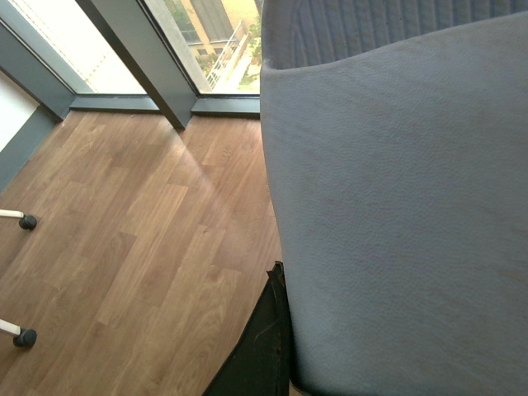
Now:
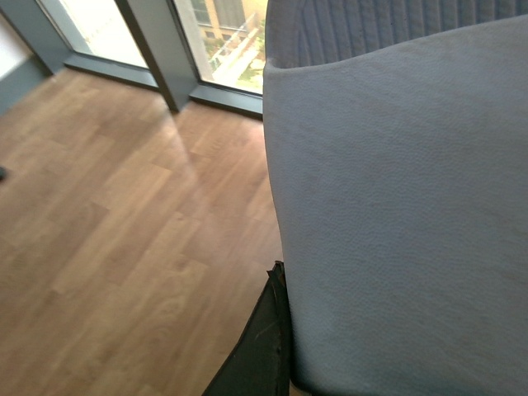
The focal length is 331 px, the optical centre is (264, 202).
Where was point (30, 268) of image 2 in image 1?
[74, 305]
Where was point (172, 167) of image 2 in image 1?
[188, 182]
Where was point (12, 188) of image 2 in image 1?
[44, 233]
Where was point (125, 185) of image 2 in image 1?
[147, 209]
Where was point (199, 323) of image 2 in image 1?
hidden
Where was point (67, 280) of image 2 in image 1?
[109, 310]
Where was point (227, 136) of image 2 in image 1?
[235, 142]
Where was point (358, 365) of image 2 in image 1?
on the gripper
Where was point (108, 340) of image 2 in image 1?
[158, 360]
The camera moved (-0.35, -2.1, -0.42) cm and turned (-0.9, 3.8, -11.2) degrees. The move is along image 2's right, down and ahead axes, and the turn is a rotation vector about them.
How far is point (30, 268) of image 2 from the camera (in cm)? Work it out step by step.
In image 1: (74, 305)
Lens distortion: small
With the camera's turn undone = (74, 305) rotated by (0.9, -3.8, 11.2) degrees = (28, 261)
Disparity in y = 261 - 268 = -7 px, too small to triangulate
Depth ≈ 91.3 cm
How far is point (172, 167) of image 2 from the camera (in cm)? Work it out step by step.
In image 1: (188, 182)
Lens distortion: small
With the camera's turn undone = (188, 182) rotated by (0.9, -3.8, 11.2) degrees = (171, 160)
Disparity in y = 160 - 167 = -7 px, too small to triangulate
Depth ≈ 108.5 cm
